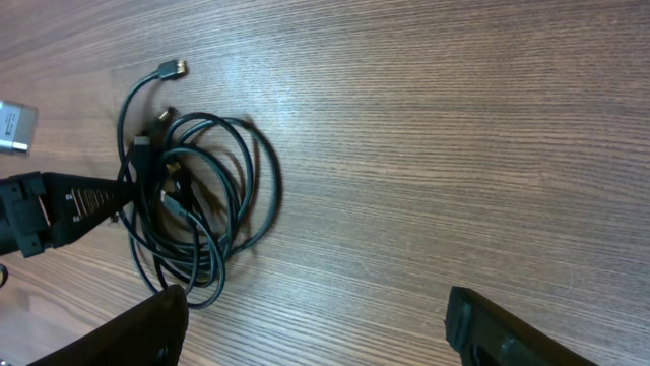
- where's the small plug at (173, 69) from the tool tip, lateral vertical and depth
Reply in plain English.
- Along the gripper's own axes, the small plug at (173, 69) is offset from the fingertips by 14.2 cm to the left, 3.9 cm up and 25.3 cm forward.
